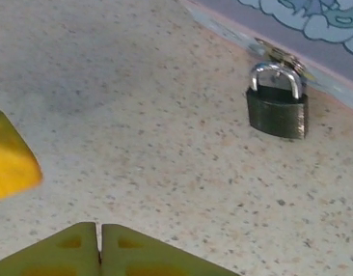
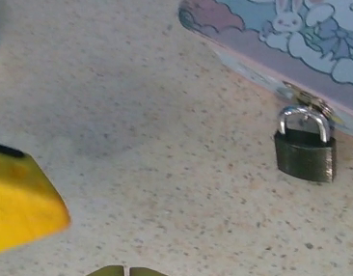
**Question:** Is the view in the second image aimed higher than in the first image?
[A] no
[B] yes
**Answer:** B

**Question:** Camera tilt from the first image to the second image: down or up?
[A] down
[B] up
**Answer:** B

